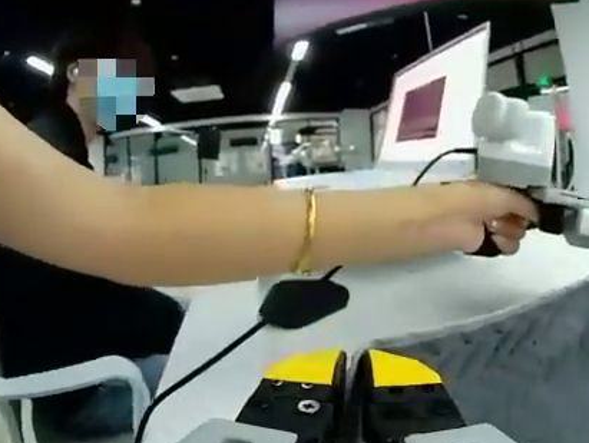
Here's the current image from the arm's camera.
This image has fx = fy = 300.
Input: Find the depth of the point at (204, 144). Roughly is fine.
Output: 342 centimeters
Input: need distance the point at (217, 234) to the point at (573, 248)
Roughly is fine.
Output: 57 centimeters
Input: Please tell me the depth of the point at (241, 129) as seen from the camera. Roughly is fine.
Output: 546 centimeters
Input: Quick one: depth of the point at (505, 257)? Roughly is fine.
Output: 40 centimeters
